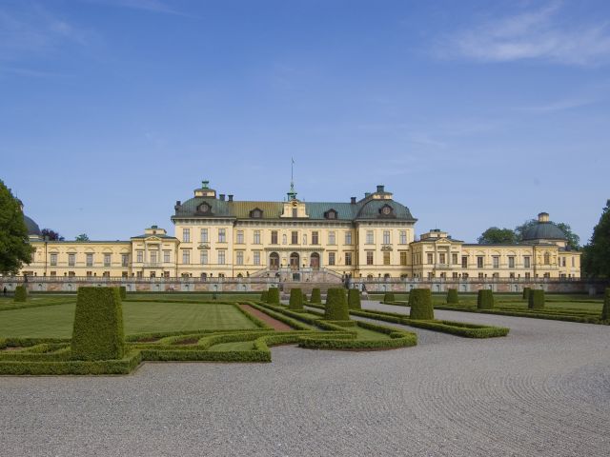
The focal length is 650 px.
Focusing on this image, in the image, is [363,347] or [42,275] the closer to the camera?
[363,347]

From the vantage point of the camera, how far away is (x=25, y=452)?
667 cm

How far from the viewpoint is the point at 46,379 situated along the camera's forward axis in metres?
10.9

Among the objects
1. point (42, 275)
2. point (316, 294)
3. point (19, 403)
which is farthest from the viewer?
point (42, 275)

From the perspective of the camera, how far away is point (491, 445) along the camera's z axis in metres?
7.11

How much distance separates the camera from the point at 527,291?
49.8 m

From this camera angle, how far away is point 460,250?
71188 mm

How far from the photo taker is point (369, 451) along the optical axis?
269 inches

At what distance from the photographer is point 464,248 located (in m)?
73.1

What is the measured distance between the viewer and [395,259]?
72.2m

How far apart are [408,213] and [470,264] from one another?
8996 mm

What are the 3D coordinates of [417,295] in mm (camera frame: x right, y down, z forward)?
(4153, 2471, 23953)

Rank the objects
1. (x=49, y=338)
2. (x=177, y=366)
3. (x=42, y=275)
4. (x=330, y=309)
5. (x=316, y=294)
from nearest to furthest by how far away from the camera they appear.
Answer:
(x=177, y=366) → (x=49, y=338) → (x=330, y=309) → (x=316, y=294) → (x=42, y=275)

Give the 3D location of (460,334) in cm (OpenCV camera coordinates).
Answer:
(459, 313, 1917)

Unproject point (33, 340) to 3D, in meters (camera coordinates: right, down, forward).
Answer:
(-6.31, 2.61, 15.16)

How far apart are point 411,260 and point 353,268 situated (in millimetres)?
6521

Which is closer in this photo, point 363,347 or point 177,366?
point 177,366

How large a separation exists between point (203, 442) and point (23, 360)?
617 centimetres

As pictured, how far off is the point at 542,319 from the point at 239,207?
5027 centimetres

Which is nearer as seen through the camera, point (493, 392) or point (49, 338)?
point (493, 392)

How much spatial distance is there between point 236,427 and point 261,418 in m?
0.54

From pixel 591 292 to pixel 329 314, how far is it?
1976 inches

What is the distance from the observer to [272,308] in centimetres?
3195
